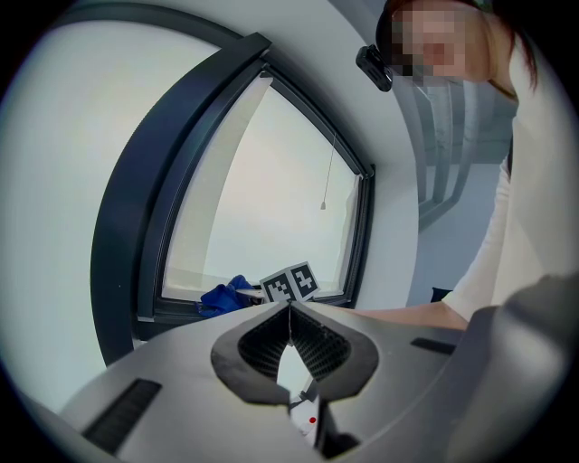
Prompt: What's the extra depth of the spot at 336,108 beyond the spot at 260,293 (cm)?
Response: 23.7 centimeters

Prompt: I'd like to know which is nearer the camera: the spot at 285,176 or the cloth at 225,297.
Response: the cloth at 225,297

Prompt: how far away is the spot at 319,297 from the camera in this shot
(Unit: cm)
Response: 54.0 centimeters

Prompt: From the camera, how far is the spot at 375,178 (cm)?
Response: 76.2 centimeters

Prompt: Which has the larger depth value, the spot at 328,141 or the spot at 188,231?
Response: the spot at 328,141

